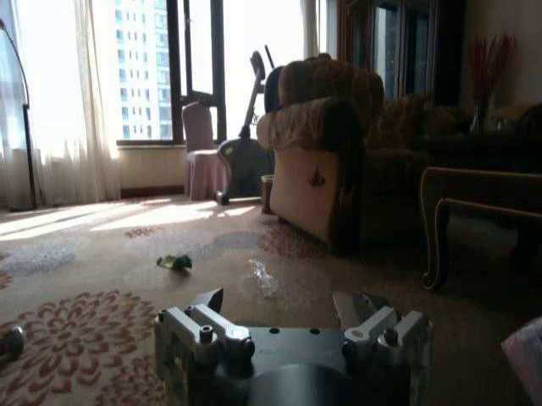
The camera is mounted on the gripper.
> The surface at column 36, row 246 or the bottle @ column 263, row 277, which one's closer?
the bottle @ column 263, row 277
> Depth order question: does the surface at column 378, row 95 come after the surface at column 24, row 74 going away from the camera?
nope
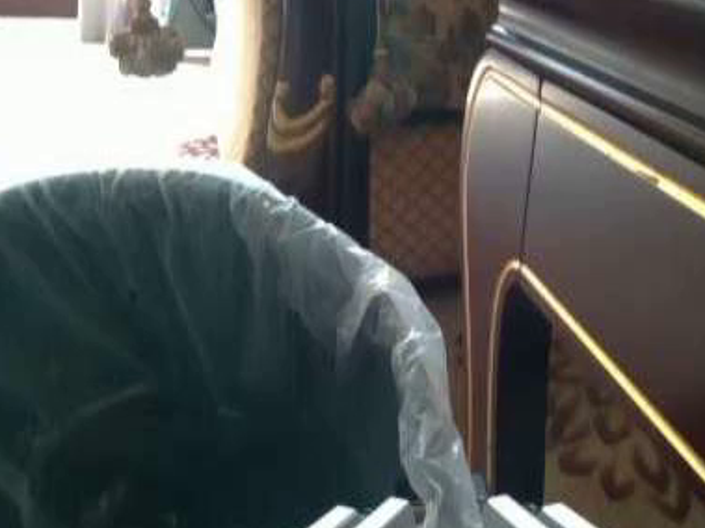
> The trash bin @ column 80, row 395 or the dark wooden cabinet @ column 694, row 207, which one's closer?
the trash bin
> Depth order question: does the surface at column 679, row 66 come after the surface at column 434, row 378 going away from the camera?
yep
